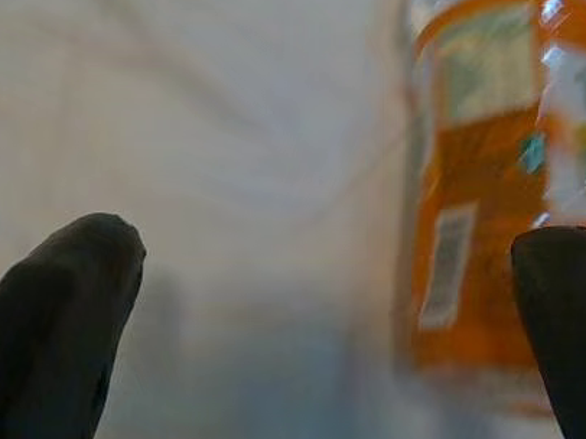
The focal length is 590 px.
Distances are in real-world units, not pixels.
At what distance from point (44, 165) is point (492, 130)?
125mm

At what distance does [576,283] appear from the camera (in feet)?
0.27

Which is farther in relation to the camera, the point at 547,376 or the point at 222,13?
the point at 222,13

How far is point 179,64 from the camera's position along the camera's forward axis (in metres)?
0.18

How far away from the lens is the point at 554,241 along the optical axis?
3.69 inches

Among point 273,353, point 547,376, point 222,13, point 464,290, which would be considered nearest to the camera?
point 547,376

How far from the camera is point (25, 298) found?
7.1cm

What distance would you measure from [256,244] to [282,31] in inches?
2.76

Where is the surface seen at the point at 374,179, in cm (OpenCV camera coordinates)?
(2.4, -1.2, 17.4)

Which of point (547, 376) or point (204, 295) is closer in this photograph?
point (547, 376)

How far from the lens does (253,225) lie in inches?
6.64

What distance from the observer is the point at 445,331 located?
0.14 m

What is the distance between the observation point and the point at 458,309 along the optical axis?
0.450ft

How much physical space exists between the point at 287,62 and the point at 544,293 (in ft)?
0.39

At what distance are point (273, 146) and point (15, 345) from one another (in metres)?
0.12

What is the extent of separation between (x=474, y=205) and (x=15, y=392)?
4.24 inches

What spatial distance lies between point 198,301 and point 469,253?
7.3cm

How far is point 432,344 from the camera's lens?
141 mm

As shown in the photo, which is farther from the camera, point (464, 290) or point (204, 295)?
point (204, 295)

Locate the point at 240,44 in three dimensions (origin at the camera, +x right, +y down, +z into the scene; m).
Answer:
(-0.017, -0.056, 0.184)

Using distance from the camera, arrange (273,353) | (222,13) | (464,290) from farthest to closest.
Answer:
(222,13) → (273,353) → (464,290)

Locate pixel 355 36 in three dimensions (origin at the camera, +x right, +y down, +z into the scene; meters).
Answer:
(0.020, -0.058, 0.185)

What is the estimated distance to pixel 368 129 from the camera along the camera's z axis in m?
0.18
